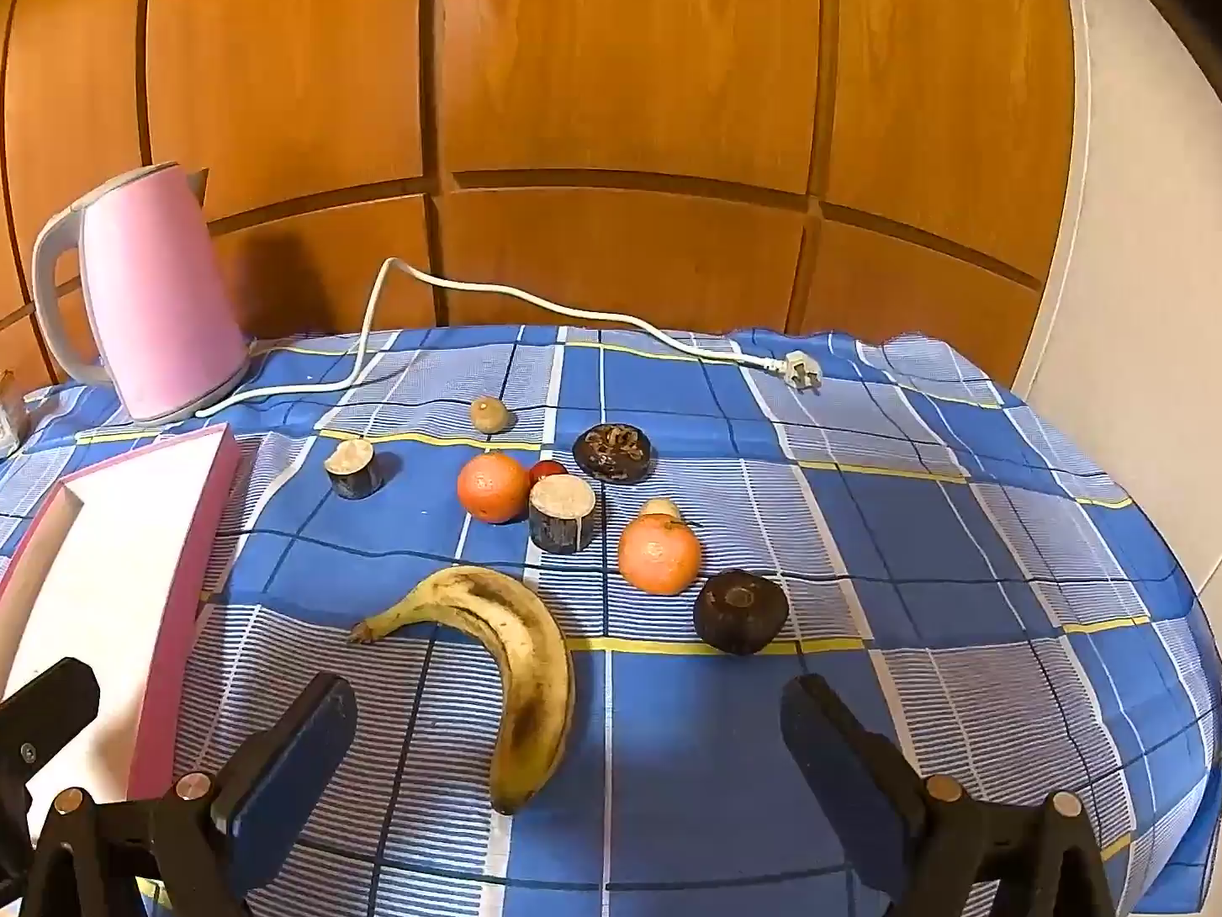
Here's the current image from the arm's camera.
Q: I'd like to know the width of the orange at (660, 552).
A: About 4.0 cm, judging by the image.
